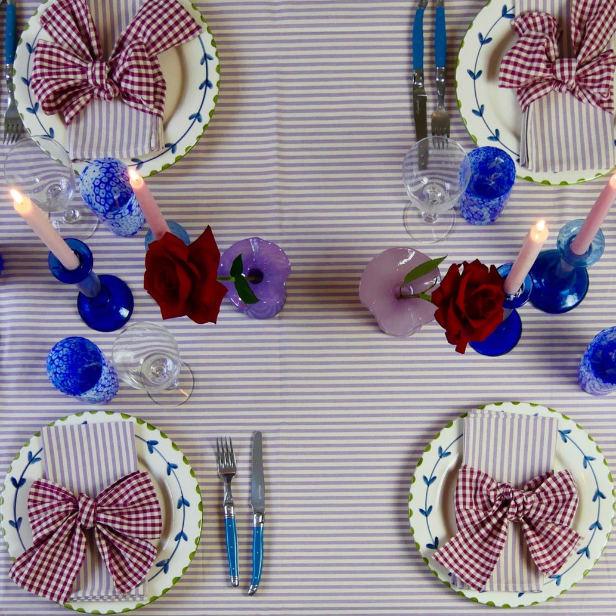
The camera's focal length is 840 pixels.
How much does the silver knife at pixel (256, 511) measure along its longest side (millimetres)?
225 mm
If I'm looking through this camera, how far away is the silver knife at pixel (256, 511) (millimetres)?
1172 mm
